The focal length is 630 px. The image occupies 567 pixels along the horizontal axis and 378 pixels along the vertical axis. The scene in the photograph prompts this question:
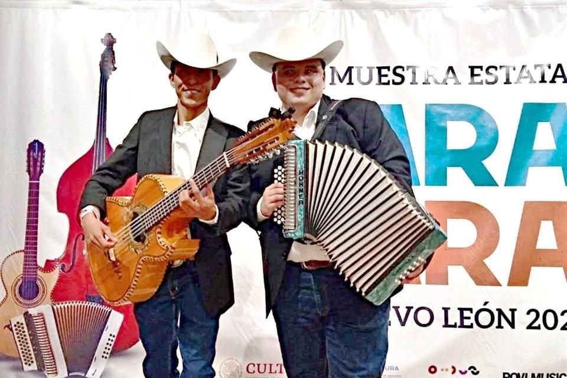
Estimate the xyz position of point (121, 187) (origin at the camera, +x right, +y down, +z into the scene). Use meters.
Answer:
(-0.53, 0.00, 2.08)

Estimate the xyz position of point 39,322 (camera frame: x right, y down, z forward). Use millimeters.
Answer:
(-802, 438, 2090)

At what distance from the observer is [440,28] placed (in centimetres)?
201

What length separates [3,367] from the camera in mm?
2096

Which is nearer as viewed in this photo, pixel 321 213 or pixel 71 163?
pixel 321 213

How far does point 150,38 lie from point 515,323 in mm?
1474

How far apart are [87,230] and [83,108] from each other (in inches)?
16.0

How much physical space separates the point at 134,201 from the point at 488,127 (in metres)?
1.14

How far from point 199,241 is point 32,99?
762mm

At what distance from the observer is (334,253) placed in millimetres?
1801

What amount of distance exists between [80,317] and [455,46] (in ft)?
4.88

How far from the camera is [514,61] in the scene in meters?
1.98

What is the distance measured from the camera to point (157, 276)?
2002 millimetres

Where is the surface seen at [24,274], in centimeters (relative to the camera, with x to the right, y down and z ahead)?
(-86, 28, 210)

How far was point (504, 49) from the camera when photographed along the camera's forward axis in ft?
6.52

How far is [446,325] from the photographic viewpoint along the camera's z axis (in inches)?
76.7

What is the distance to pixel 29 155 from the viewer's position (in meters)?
2.13

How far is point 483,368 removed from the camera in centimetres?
192

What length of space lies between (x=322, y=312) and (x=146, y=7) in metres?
1.15
